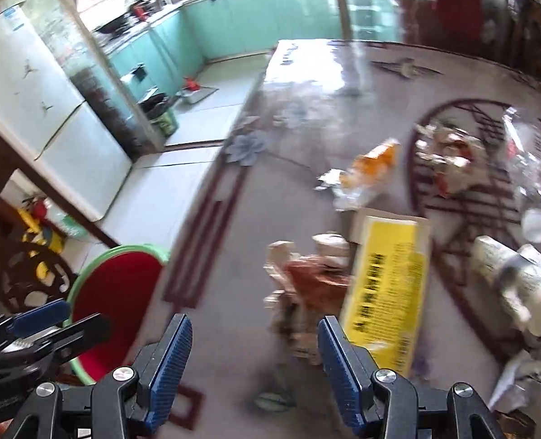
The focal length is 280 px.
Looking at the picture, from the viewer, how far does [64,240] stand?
1.53 metres

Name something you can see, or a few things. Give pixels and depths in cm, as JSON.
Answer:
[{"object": "yellow cardboard box", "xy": [388, 291], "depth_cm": 16.5}]

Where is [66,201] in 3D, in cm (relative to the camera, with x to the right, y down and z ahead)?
(-41.9, -5.0, 46.6)

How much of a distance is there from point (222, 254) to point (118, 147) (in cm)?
172.1

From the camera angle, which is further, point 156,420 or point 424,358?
point 424,358

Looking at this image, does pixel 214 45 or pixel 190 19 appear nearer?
pixel 190 19

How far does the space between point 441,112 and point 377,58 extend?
7.76 inches

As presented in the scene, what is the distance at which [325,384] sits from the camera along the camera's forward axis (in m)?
0.18

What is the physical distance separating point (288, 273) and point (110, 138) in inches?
70.63

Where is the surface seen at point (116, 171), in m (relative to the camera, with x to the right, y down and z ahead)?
(-0.994, -0.335, 1.612)

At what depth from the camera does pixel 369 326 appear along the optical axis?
0.509ft

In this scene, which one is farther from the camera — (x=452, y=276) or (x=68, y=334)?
(x=452, y=276)

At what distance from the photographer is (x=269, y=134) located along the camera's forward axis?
36.2cm

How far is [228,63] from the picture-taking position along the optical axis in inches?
95.35

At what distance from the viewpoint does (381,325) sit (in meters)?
0.15

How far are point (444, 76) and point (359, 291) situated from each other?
1.484 feet

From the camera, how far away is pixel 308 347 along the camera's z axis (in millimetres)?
175

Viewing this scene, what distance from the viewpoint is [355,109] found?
358 mm
